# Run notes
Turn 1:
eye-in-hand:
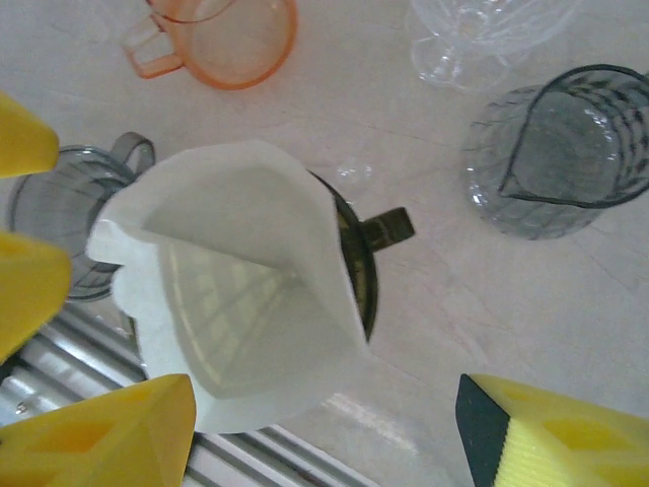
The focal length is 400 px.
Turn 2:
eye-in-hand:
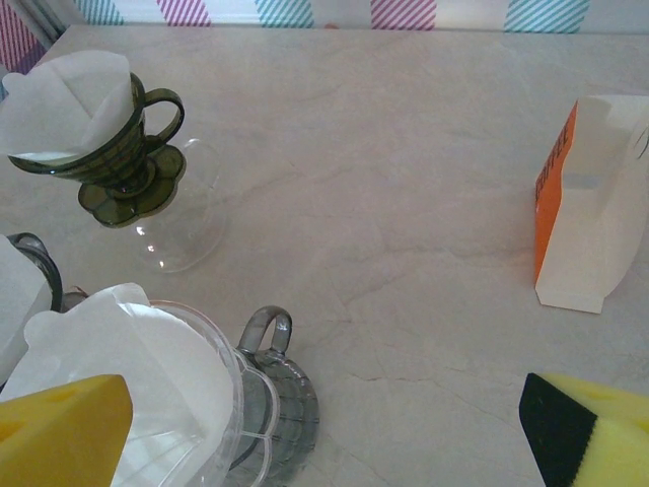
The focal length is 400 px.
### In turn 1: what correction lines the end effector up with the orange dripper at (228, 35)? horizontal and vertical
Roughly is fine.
left by 8 centimetres / up by 8 centimetres

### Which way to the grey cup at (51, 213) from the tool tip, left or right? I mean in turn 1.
left

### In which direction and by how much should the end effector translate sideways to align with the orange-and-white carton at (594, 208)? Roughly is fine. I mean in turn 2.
right by 26 centimetres

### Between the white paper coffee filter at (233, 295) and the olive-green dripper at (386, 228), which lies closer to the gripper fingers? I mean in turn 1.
the olive-green dripper

